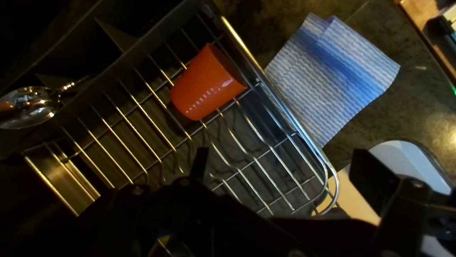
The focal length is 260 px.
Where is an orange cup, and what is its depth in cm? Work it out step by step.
Position in the image: (208, 84)
Edge pixels: (187, 64), (221, 106)
Size in the image = √((221 − 187)² + (106 − 64)²) = 54 px
Actual size ≈ 6.7 cm
Distance from the camera = focal length × actual size ÷ size in the image = 260 × 6.7 ÷ 54 = 32.3 cm
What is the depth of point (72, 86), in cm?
30.0
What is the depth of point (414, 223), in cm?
8.4
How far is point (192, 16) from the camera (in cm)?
34.5
